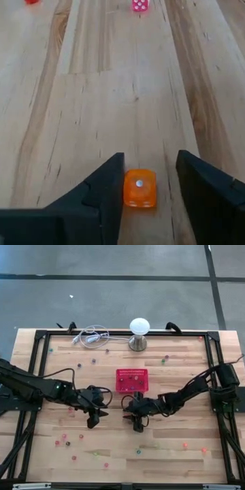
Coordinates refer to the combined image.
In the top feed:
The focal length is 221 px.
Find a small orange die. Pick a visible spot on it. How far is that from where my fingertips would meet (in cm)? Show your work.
Where the fingertips would meet: pixel (155, 159), depth ≈ 10.9 cm
Small orange die: pixel (139, 188), depth ≈ 9.6 cm
Ahead = object depth − fingertip depth = 9.6 − 10.9 = -1.3 cm
Right of the fingertips ≈ -0.8 cm
Down from the fingertips ≈ 1.1 cm
Distance = √(ahead² + right² + down²) = √((-1.3)² + (-0.8)² + 1.1²) = 1.9 cm
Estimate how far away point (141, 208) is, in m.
0.101
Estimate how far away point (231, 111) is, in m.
0.126
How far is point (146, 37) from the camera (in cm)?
17.3
